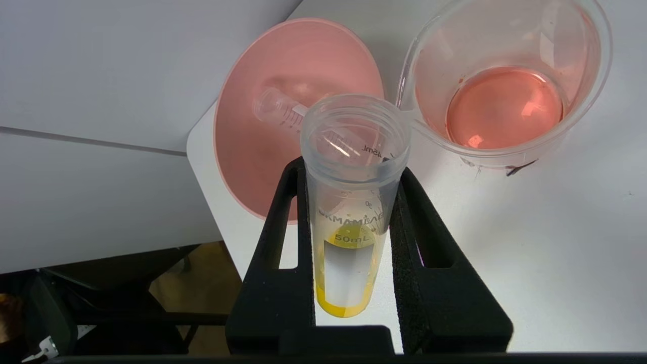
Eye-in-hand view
Q: Depth to point (437, 179), please.
a) 0.134 m
b) 0.258 m
A: b
Q: Determine the additional camera distance of point (160, 111) over point (462, 60).
a) 0.145 m
b) 0.043 m
c) 0.079 m
A: a
Q: Where along the depth axis is point (129, 182), counting from the camera?
a) 0.645 m
b) 0.437 m
A: b
Q: Along the viewing direction, how far away is point (597, 256)?
a) 0.204 m
b) 0.107 m
c) 0.056 m
d) 0.389 m
A: a
Q: Between point (129, 182) and point (597, 256), how far is it?
a) 0.494 m
b) 0.961 m
A: a
